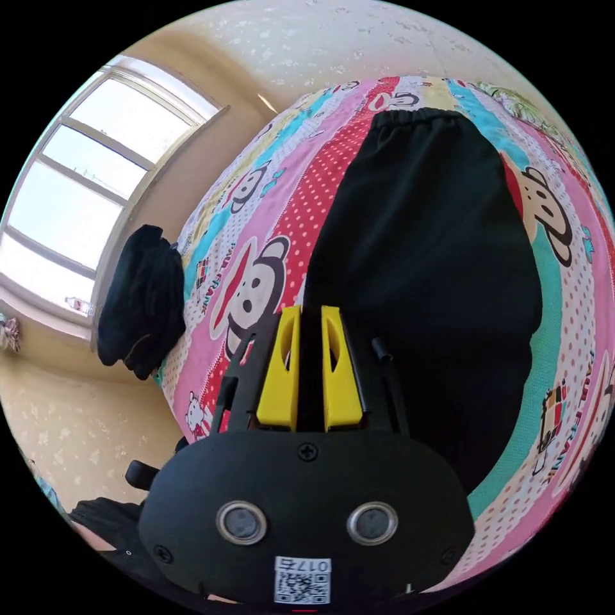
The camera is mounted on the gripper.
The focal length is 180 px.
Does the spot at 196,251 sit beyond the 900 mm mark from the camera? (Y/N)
N
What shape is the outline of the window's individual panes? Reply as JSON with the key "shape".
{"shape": "rectangular"}
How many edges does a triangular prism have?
Nine edges
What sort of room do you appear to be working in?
You appear to be in a bedroom with a window and pale patterned walls.
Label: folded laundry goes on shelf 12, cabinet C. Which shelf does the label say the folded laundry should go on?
The folded laundry should go on shelf 12.
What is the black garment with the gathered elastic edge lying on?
It is lying on the colorful bedding printed with cartoon monkeys.
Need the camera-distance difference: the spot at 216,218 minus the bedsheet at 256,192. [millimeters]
Roughly 75 mm farther from the camera.
